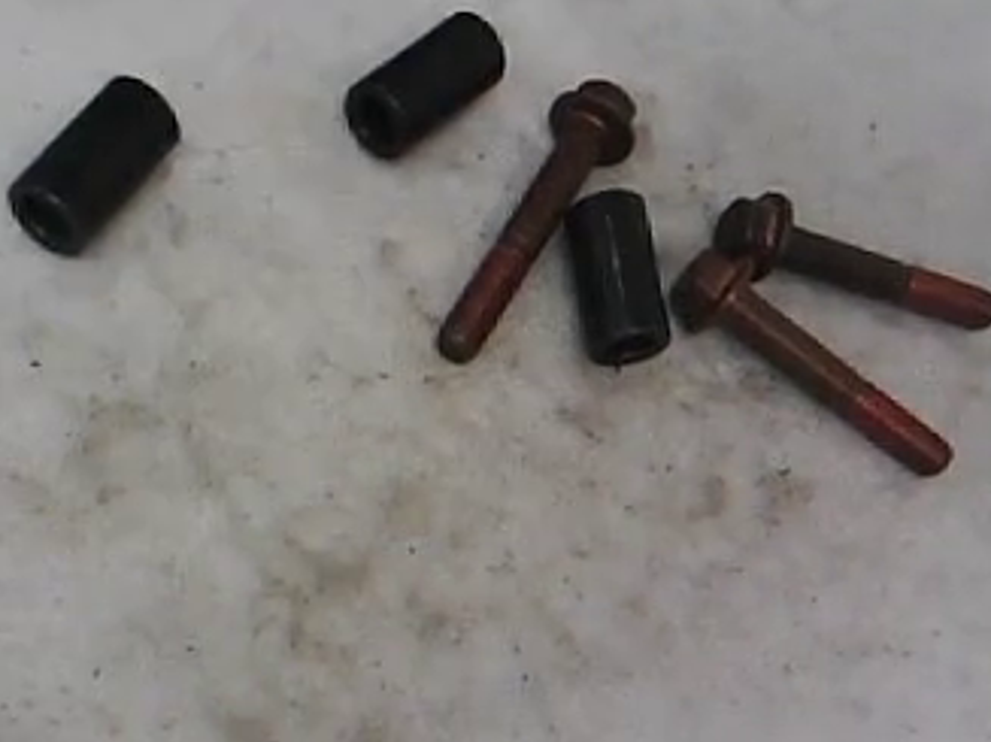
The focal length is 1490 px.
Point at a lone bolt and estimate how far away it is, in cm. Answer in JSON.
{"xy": [543, 210], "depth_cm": 32.2}
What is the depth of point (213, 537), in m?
0.286
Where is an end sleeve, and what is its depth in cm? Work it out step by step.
Location: (98, 162)
Opposite edges: (29, 235), (161, 97)
Apparent span = √((161 - 29)² + (235 - 97)²) = 191 px
True span ≈ 3.8 cm
Distance from the camera = focal length × true span / apparent span = 1490 × 3.8 / 191 = 29.6 cm
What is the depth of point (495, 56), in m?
0.325
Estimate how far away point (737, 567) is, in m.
0.322
